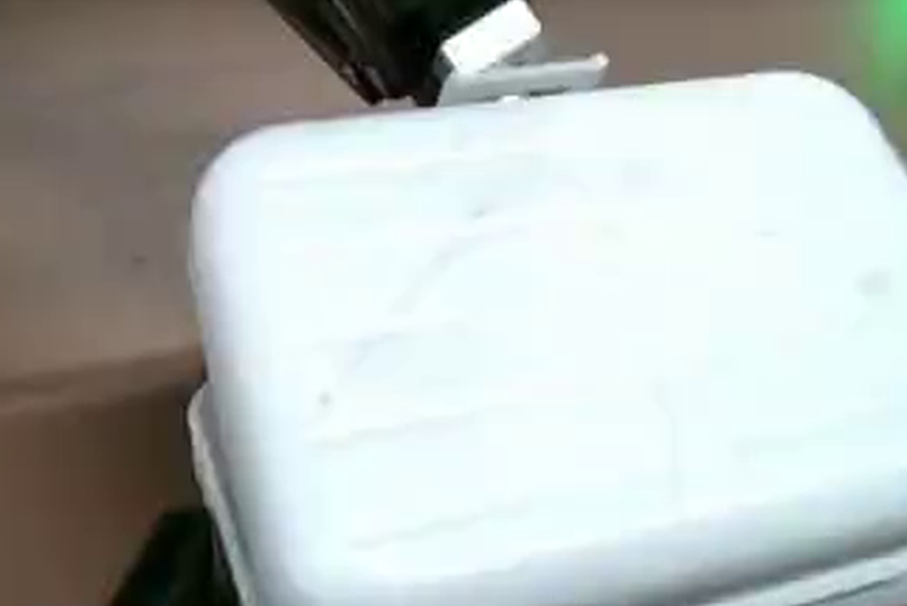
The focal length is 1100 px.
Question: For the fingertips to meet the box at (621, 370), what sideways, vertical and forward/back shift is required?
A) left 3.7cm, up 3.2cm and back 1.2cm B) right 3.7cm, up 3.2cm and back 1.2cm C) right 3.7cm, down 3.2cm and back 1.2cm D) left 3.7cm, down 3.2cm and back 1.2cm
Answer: B) right 3.7cm, up 3.2cm and back 1.2cm

